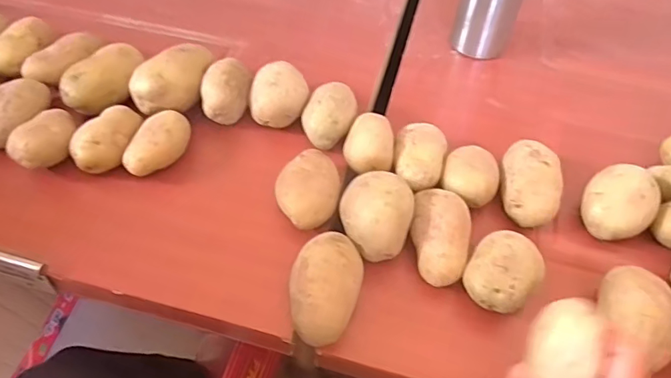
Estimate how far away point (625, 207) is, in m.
0.424
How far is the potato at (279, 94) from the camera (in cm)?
51.2
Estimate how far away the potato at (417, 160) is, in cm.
48.7
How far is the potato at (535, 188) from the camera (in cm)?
47.3
